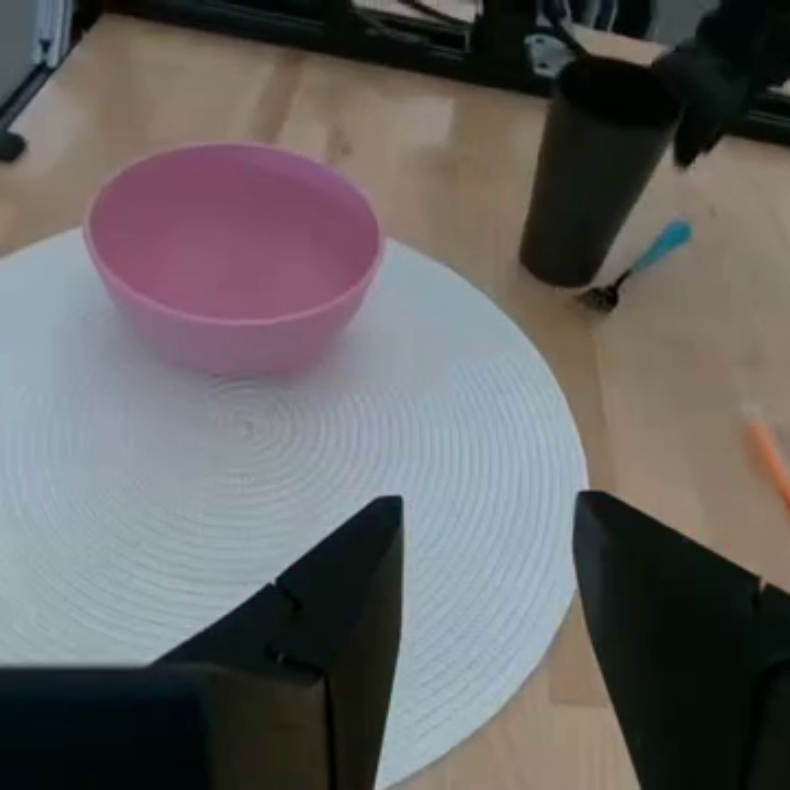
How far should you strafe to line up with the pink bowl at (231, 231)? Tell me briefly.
Should be 12.1 centimetres to the left.
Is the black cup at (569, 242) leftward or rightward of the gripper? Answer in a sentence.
I'm going with right.
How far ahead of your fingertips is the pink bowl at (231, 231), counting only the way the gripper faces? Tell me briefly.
Approximately 33.4 centimetres.
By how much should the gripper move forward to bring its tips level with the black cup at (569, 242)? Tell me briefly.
37.7 centimetres ahead.
